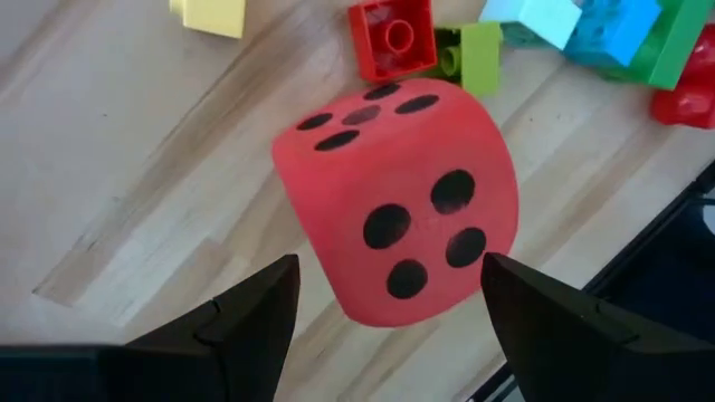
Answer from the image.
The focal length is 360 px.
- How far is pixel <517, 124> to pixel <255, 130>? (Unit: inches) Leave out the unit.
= 6.1
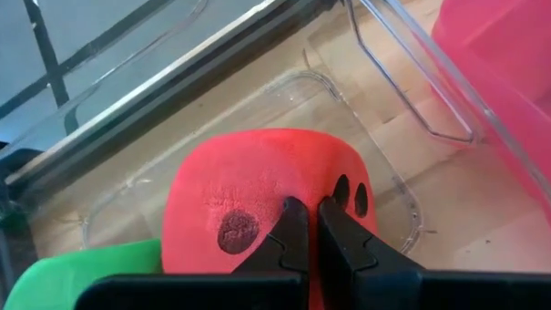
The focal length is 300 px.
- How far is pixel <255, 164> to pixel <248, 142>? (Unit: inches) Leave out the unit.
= 0.4
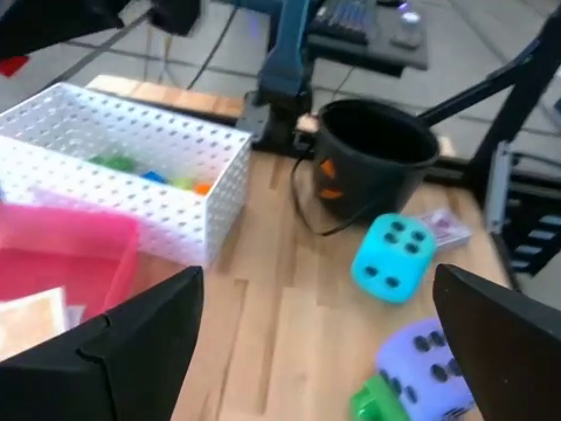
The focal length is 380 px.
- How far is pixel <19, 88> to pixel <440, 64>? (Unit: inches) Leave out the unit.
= 113.8
